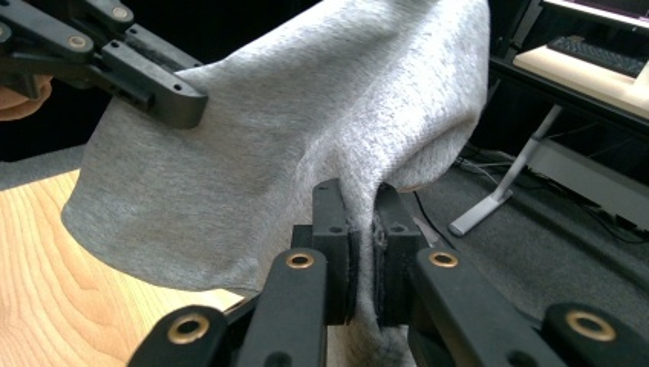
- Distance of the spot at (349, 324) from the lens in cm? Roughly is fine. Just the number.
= 9
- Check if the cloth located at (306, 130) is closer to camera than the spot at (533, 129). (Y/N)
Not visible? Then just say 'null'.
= Y
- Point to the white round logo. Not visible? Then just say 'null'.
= null
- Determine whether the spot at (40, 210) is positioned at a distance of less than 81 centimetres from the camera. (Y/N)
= Y
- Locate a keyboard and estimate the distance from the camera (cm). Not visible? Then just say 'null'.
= (603, 52), 109 centimetres
